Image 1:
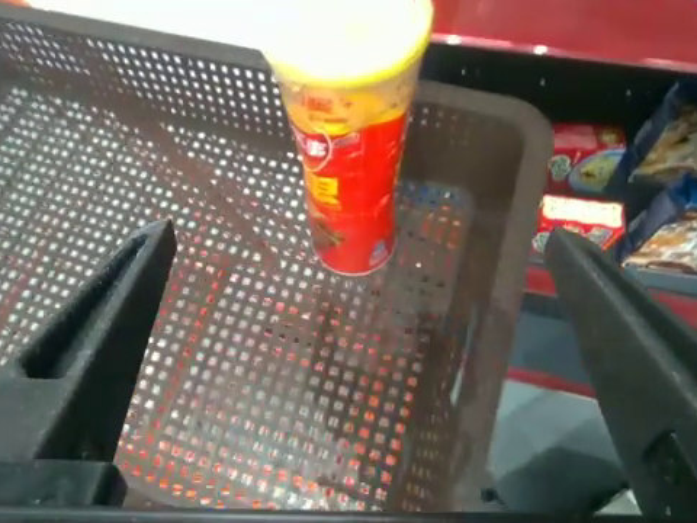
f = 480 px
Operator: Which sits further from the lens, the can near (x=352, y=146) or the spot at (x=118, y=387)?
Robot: can near (x=352, y=146)
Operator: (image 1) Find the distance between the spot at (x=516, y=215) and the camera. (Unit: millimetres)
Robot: 305
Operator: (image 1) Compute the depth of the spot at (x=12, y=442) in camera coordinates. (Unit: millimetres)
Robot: 67
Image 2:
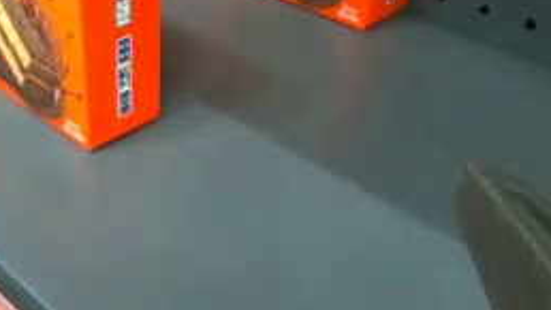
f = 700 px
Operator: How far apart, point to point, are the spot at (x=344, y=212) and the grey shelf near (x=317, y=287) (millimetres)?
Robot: 44
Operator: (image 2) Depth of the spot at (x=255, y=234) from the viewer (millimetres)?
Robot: 288
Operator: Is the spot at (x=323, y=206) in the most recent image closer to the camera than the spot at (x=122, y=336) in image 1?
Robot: No
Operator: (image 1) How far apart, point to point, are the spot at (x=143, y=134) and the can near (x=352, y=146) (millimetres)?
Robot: 285
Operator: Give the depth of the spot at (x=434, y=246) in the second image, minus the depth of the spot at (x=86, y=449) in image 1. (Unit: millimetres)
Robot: 219
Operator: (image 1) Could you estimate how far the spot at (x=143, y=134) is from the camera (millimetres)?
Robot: 421
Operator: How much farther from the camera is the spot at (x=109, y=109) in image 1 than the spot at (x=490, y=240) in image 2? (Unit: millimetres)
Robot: 304
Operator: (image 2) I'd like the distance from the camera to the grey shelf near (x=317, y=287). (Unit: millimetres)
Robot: 272
